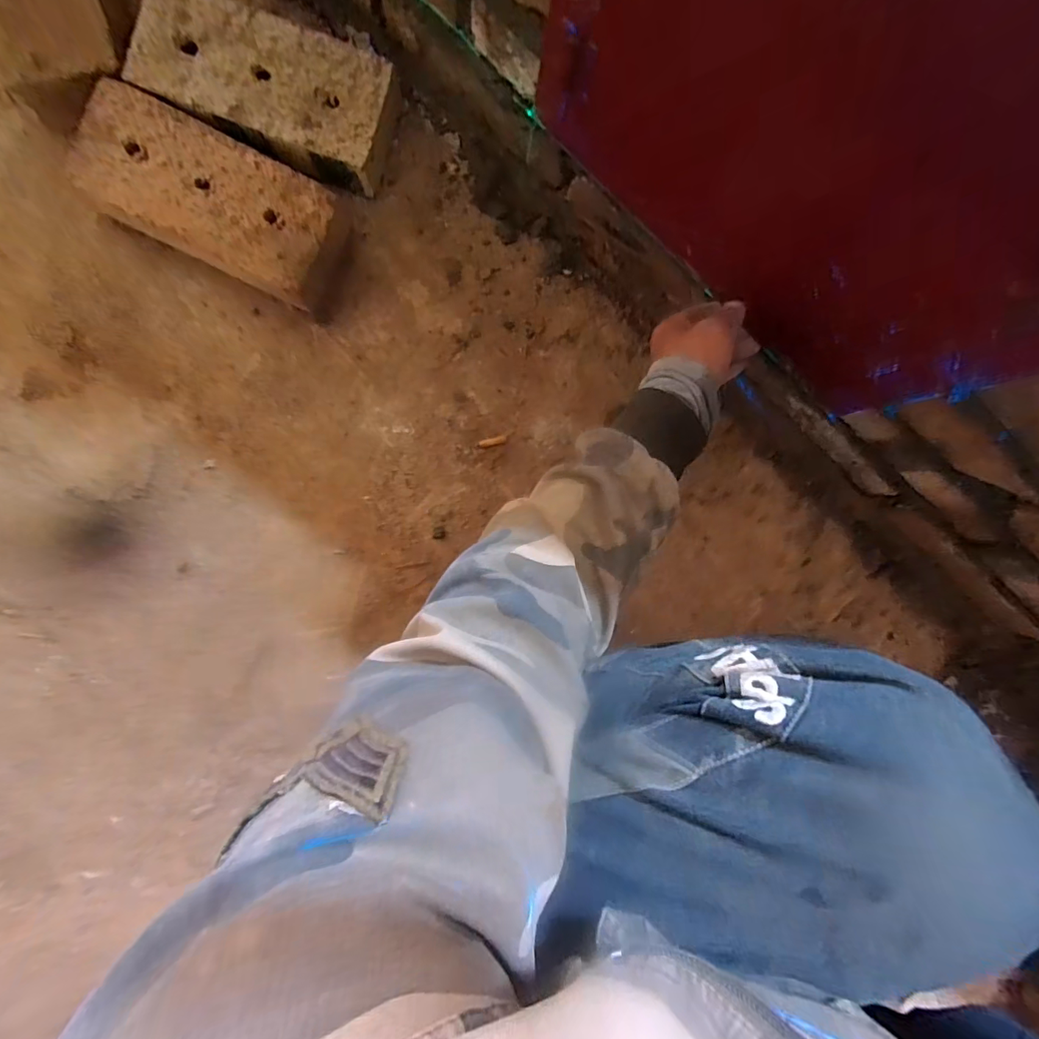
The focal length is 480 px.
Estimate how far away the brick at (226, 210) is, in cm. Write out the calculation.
Opposite edges: (76, 129), (340, 261)
Real size ≈ 29.4 cm
Size in the image = √((340 - 76)² + (261 - 129)²) = 295 px
Depth = focal length × real size / size in the image = 480 × 29.4 / 295 = 47.8 cm
